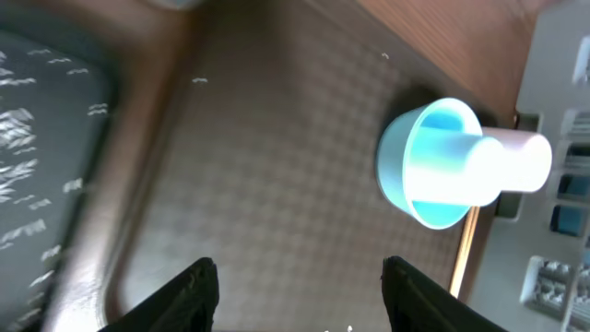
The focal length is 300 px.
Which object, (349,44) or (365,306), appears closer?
(349,44)

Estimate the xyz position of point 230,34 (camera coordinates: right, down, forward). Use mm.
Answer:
(-47, -94, 212)

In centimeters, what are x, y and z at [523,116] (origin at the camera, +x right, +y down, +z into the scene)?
(31.8, -7.0, 41.7)

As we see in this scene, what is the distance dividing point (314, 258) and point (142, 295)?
0.453ft

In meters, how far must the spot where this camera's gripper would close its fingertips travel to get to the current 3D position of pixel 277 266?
0.164

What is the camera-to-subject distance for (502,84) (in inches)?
15.80

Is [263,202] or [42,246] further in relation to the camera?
[263,202]

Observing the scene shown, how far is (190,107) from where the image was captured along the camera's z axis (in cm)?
20.3

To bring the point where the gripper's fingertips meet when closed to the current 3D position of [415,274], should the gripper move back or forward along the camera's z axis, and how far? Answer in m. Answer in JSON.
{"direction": "back", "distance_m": 0.018}

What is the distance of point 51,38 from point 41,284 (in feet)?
0.461

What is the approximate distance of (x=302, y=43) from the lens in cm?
24.2

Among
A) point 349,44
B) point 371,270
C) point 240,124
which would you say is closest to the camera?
point 240,124

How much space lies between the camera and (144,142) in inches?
7.47

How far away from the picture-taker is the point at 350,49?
0.873 feet

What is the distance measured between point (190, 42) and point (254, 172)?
3.98 inches

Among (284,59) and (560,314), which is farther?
(560,314)

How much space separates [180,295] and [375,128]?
0.253 m

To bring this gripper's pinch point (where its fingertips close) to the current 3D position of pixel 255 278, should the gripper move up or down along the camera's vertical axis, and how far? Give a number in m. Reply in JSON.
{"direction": "down", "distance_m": 0.057}

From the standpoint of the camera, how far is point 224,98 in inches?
8.44

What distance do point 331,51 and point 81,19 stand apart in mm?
176

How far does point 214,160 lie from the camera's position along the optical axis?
0.215m

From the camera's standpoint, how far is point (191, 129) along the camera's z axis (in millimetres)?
205

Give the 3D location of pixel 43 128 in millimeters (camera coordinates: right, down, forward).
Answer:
(-142, -21, 166)

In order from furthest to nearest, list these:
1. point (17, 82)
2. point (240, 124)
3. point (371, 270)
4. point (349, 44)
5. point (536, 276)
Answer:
point (536, 276) > point (371, 270) > point (349, 44) > point (240, 124) > point (17, 82)

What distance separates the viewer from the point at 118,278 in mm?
192

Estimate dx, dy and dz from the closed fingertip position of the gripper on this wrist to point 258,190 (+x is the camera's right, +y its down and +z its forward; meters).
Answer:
(-0.029, -0.015, 0.139)

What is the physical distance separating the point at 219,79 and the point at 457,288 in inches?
14.82
